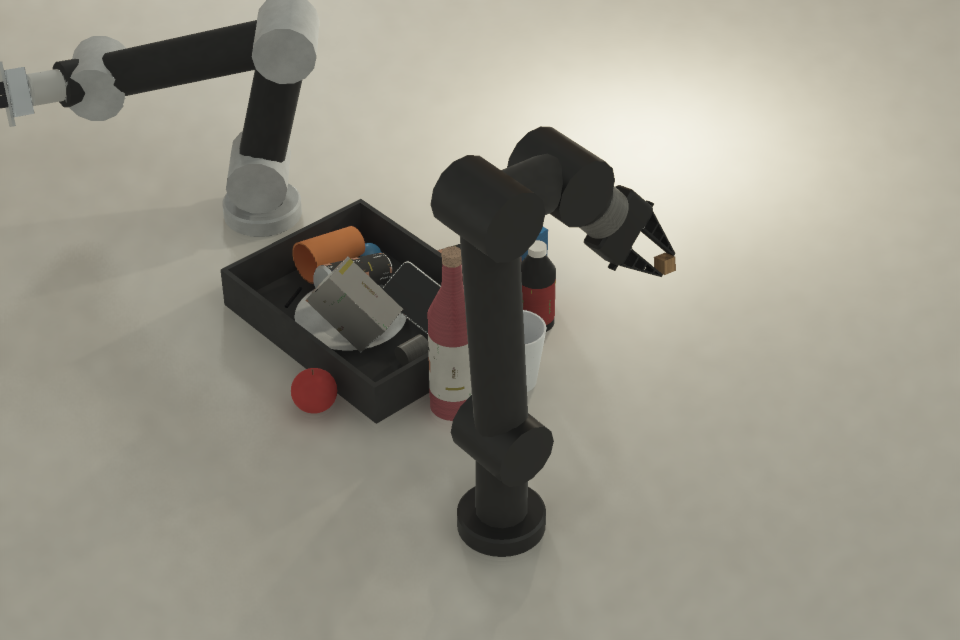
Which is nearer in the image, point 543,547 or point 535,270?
point 543,547

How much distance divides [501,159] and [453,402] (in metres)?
0.73

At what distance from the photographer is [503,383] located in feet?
8.06

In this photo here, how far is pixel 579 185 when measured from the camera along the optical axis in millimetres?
2394

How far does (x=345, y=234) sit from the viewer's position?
10.164ft

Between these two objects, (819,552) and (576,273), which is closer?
(819,552)

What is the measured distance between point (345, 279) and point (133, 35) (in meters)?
1.12

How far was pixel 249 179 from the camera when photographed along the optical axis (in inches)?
124.85

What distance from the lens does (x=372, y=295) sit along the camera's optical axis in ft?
9.61

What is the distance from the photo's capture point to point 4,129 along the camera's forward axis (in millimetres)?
3506

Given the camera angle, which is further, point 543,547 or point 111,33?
point 111,33

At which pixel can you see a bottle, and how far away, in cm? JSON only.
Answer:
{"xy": [539, 283], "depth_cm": 296.5}

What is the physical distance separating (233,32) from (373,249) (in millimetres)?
432

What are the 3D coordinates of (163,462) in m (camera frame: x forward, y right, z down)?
(2.797, -0.481, 0.217)

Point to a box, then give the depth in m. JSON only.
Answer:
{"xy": [354, 304], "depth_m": 2.904}

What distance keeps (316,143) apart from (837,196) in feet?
3.19

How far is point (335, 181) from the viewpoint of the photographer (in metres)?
3.37

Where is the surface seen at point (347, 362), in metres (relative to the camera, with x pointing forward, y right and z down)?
(2.861, -0.206, 0.066)

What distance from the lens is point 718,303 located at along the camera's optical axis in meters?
3.09
